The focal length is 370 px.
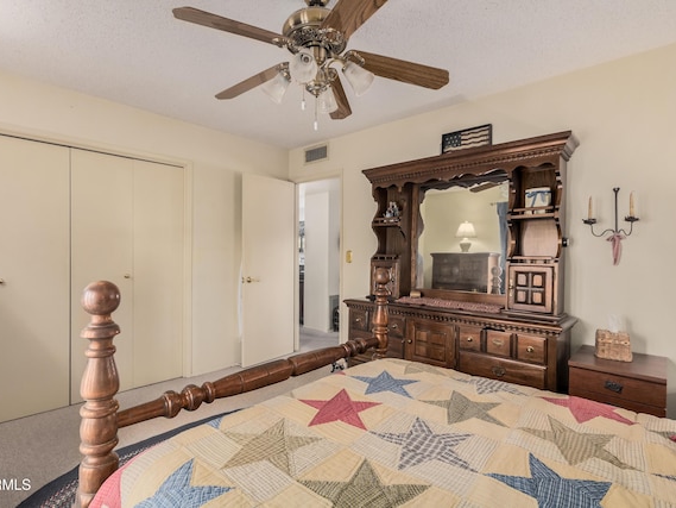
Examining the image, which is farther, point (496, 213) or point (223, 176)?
point (223, 176)

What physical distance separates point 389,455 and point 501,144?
227 centimetres

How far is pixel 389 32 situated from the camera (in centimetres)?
215

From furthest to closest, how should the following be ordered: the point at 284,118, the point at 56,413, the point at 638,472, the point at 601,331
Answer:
the point at 284,118 > the point at 56,413 > the point at 601,331 > the point at 638,472

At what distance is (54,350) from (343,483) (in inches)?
118

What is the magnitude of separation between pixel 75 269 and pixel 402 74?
289 centimetres

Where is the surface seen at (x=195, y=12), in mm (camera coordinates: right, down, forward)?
(-549, -927, 1411)

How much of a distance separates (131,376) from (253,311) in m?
1.27

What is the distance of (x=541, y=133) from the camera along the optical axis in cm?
277

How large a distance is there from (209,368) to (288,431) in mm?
2965

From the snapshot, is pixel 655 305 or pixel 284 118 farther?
pixel 284 118

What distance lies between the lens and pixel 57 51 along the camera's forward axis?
2301 millimetres

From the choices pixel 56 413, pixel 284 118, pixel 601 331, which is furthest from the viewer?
pixel 284 118

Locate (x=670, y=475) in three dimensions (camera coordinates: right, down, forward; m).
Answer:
(0.81, 0.54, 0.94)

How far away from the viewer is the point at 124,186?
324 centimetres

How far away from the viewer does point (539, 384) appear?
2.36 metres

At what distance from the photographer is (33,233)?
2.76 metres

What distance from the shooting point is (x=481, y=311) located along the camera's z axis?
268cm

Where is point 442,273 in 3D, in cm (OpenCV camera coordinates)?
(88, 16, 317)

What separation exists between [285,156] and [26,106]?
2.51 meters

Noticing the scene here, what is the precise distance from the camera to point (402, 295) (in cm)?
330

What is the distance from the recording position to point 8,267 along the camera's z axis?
2.65m
